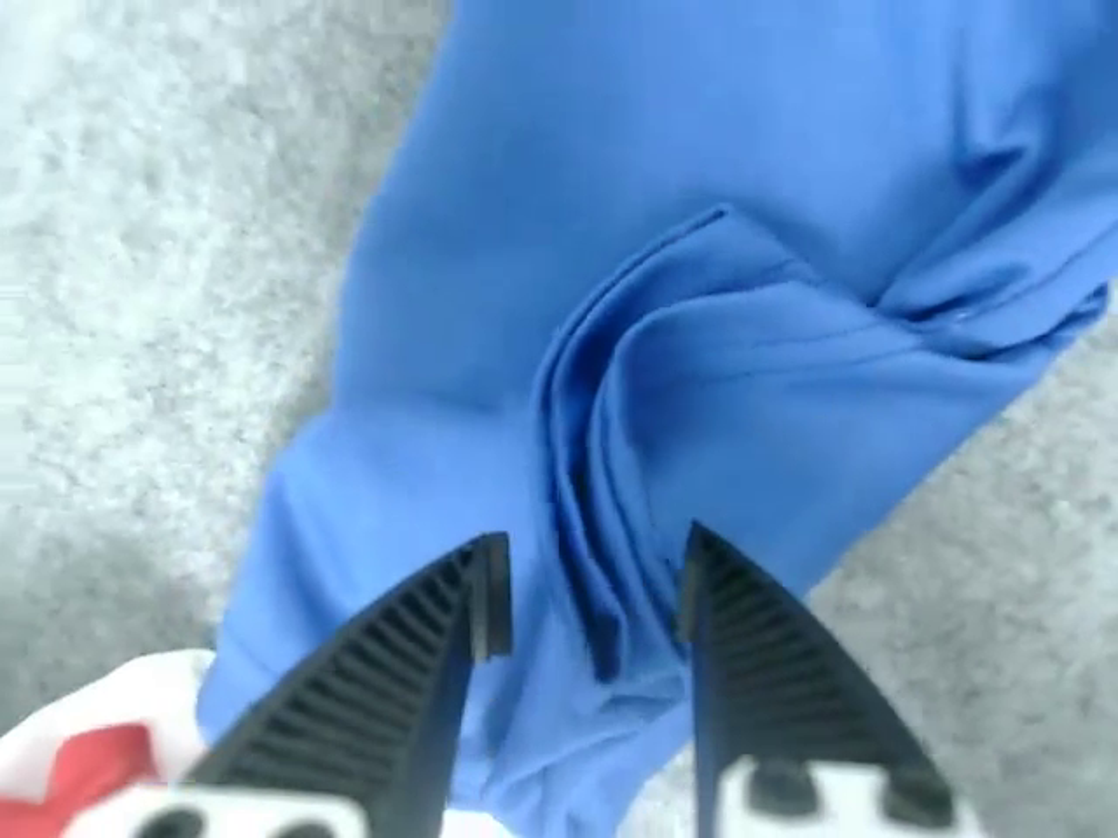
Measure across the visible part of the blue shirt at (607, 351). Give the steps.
Real size ~ 12.6 cm
Endpoints: (348, 263), (937, 463)
Size in the image = sqrt((937 - 348)**2 + (463 - 263)**2) = 622 px
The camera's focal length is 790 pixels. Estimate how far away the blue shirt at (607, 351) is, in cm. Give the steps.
Depth = focal length * real size / size in the image = 790 * 12.6 / 622 = 16.0 cm
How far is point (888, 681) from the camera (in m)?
0.182
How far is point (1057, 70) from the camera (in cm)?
14.5
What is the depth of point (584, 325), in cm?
15.0
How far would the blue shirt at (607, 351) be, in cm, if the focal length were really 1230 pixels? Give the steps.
Depth = focal length * real size / size in the image = 1230 * 12.6 / 622 = 24.9 cm
